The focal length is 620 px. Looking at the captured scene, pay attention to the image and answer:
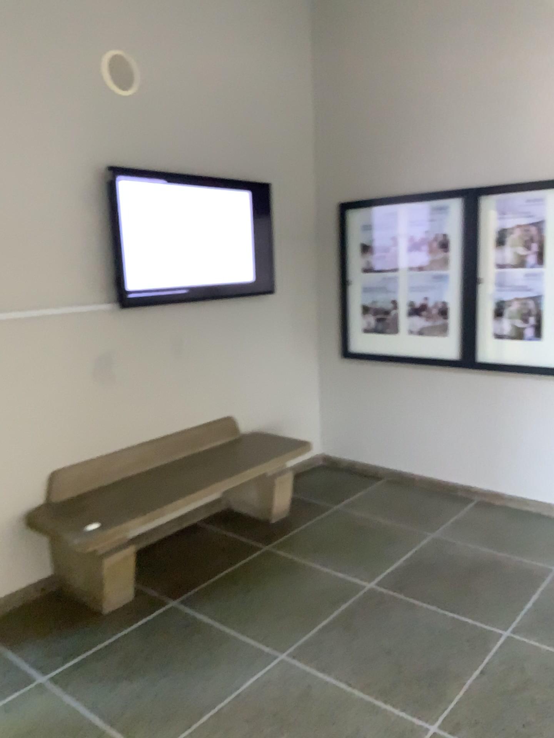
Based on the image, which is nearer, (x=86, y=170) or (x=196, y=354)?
(x=86, y=170)

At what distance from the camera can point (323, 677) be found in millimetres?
2430

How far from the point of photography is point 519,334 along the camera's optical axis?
384cm

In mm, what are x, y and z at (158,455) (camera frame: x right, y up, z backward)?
(-684, -553, -3633)

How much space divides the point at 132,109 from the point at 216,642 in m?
2.71

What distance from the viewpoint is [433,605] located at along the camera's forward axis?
9.47 ft

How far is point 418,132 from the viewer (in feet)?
13.1

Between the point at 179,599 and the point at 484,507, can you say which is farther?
the point at 484,507

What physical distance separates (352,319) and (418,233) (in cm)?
77

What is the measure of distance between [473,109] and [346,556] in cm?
273

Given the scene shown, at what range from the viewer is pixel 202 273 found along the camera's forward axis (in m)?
3.77

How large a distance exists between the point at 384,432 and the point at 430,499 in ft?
2.06

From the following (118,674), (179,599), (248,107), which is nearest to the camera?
(118,674)

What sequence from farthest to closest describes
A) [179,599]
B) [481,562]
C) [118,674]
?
[481,562] → [179,599] → [118,674]

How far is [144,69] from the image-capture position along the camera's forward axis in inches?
133

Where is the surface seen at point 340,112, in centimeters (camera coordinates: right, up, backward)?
(45, 175, -437)

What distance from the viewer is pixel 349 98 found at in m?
4.30

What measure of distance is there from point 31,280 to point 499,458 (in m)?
2.99

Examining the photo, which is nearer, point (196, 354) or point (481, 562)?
point (481, 562)

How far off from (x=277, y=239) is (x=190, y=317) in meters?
0.95

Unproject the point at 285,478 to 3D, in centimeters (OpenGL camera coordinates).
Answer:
(6, -73, -384)

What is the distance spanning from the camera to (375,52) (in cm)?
414

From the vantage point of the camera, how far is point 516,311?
3.82 meters
